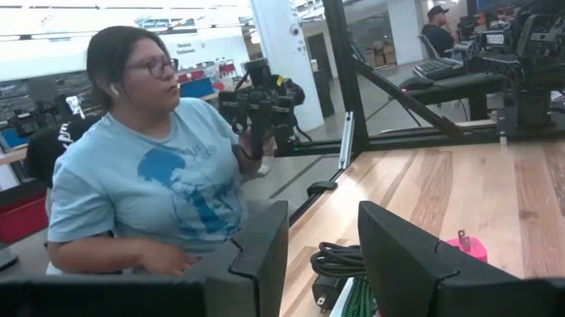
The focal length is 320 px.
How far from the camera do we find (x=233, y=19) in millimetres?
4952

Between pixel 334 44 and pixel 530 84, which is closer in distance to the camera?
pixel 530 84

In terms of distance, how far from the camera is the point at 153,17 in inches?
182.16

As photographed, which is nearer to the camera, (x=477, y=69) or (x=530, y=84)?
(x=530, y=84)

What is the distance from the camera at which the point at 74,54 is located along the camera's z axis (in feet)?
14.18

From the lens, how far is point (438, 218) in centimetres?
44.1

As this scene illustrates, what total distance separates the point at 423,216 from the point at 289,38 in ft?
13.04

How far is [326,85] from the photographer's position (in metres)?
4.63

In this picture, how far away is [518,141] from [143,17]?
5088 mm

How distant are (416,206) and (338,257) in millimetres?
260

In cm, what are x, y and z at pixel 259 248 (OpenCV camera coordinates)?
(-0.5, 2.0, 7.0)

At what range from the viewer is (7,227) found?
8.323 ft

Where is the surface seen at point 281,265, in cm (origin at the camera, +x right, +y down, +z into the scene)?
(0.0, 2.9, 8.5)

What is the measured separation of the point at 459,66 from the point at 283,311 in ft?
3.65

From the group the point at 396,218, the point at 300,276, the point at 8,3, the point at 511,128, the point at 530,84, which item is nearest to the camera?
the point at 396,218

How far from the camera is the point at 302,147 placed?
36.73 inches

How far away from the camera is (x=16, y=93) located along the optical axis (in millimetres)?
3759

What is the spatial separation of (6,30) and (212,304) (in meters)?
5.35

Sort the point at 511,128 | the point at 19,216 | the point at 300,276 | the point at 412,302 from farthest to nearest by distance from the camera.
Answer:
the point at 19,216, the point at 511,128, the point at 300,276, the point at 412,302

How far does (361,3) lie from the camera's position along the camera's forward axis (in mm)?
4233

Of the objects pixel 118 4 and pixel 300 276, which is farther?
pixel 118 4

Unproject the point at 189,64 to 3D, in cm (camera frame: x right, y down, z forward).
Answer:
(-138.9, -141.6, 478.3)

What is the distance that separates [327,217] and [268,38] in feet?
12.95
